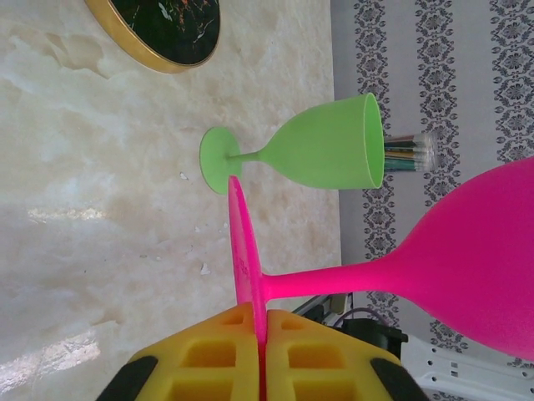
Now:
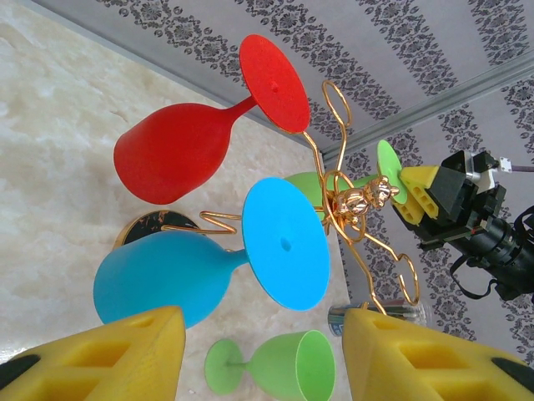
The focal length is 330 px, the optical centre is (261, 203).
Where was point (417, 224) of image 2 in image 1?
moved
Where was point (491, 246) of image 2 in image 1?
out of view
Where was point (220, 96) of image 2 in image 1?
out of view
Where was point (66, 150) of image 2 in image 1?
out of view
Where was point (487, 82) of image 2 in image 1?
out of view
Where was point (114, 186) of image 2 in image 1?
out of view
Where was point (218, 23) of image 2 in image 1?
out of view
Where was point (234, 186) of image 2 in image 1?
out of view
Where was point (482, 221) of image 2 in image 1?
out of view
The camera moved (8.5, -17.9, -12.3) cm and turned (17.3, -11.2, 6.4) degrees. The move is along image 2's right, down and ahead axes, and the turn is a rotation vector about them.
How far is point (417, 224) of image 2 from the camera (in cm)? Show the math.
Same point in image 1: it moved, so can't triangulate
Estimated depth ≈ 39.4 cm
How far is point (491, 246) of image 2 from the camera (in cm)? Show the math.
Same point in image 1: out of view, so can't triangulate
Estimated depth ≈ 36.0 cm
